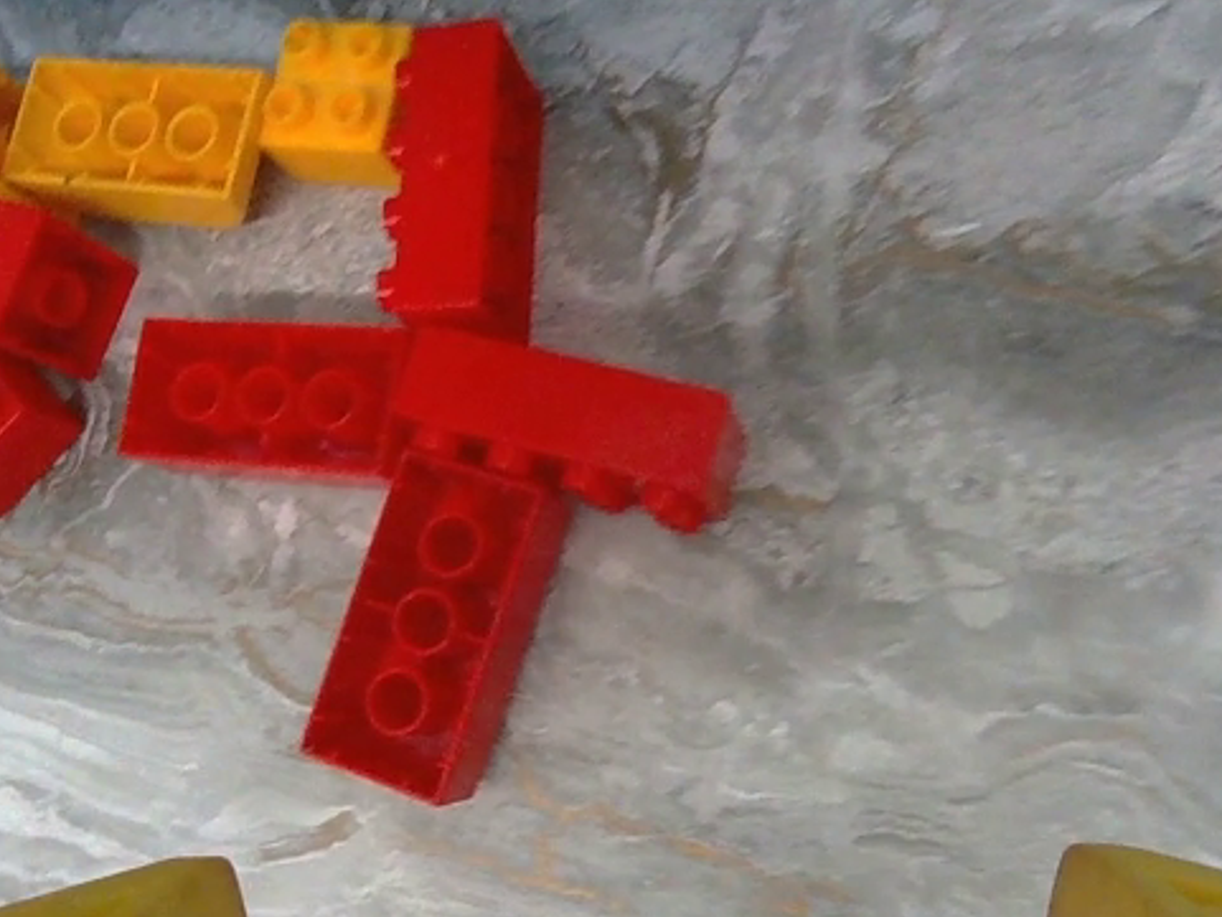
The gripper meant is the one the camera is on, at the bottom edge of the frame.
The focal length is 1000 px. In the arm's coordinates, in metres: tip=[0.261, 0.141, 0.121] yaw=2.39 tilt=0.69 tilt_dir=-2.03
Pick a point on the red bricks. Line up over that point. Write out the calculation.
Red bricks: pixel (433, 425)
Going straight down, the gripper lands at: (773, 819)
Gap right in the picture ≈ -0.058 m
Gap up in the picture ≈ 0.076 m
Picture right, in the arm's axes = (cos(yaw), sin(yaw)) = (cos(2.39), sin(2.39)) = (-0.731, 0.683)
Picture up, in the arm's axes = (-sin(yaw), cos(yaw)) = (-0.683, -0.731)
Move = gap right · picture right + gap up · picture up = -0.058 · (-0.731, 0.683) + 0.076 · (-0.683, -0.731) = (-0.010, -0.095) m
New position = tip + move = (0.261, 0.141) + (-0.010, -0.095) = (0.251, 0.046) m
Distance to move = √((-0.010)² + (-0.095)²) = 0.096 m
Lined up to begin with (within 0.02 m)? 0.096 ≥ 0.02, so no
